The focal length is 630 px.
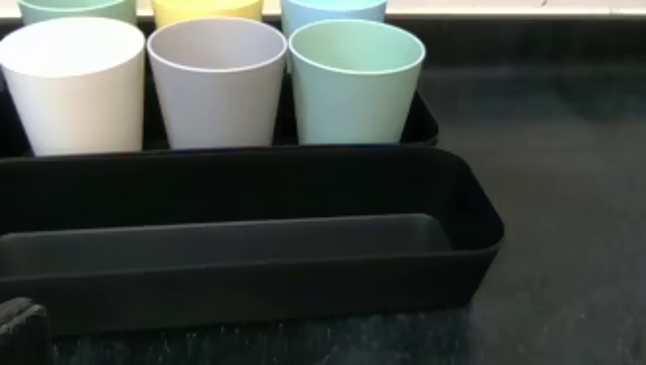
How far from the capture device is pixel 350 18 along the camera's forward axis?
0.412m

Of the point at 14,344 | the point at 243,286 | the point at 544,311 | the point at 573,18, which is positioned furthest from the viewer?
the point at 573,18

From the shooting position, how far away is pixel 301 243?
0.350 meters

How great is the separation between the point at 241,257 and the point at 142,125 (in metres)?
0.104

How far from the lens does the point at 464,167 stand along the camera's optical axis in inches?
13.70

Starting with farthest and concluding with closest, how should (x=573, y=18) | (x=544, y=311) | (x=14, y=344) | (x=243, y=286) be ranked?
(x=573, y=18), (x=544, y=311), (x=243, y=286), (x=14, y=344)

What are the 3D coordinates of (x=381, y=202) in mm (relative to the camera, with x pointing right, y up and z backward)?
(34, -12, -370)

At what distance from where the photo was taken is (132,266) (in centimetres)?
32.7

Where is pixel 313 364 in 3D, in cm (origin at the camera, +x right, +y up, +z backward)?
(-0.5, -8.2, -29.0)

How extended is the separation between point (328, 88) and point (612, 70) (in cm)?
35.2

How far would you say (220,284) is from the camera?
0.917ft

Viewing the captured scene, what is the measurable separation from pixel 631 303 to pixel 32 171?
1.050ft

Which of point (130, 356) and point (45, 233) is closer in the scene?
point (130, 356)

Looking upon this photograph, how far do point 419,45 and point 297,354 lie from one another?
0.194 m

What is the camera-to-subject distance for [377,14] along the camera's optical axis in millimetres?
431

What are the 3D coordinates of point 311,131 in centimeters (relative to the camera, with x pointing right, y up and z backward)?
(-0.7, 3.1, -37.0)

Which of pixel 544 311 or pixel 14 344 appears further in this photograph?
pixel 544 311

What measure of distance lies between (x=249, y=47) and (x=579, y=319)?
0.793 ft

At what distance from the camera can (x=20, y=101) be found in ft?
1.076

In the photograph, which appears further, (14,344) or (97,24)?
(97,24)

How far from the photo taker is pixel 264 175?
13.64 inches

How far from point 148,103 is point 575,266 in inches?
10.61

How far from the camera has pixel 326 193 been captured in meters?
0.360
